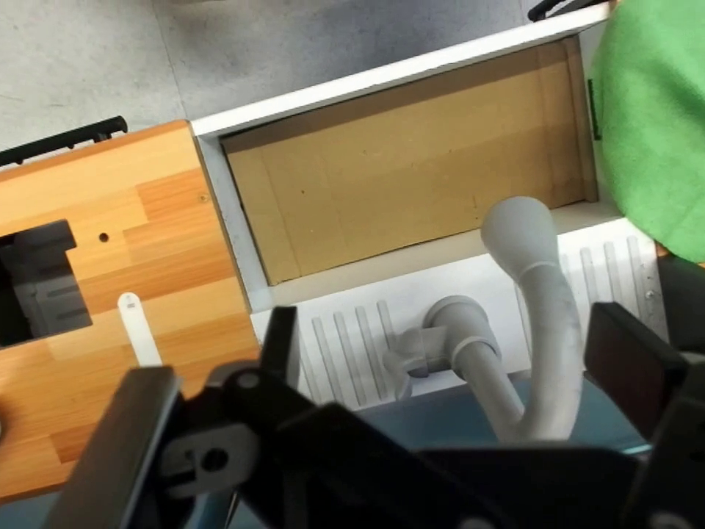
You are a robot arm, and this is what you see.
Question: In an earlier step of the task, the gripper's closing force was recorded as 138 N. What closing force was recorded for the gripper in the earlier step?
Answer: The recorded closing force was 138 N.

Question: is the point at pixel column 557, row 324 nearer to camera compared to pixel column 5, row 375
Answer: Yes

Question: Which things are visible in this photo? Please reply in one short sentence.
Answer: Visible are a wooden countertop, a white drawer, grey pipes, a green fabric-like item, black handles, a grey floor and dark gripper parts.

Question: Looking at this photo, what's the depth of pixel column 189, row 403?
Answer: Close to 114 millimeters.

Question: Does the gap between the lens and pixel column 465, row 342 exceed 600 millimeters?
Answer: No

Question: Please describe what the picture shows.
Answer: The picture shows a downward view past dark gripper parts of a white compartment with a brown base, beside a wooden surface, grey pipes and a green cloth-like item.

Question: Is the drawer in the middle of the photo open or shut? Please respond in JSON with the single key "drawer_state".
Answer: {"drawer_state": "open"}

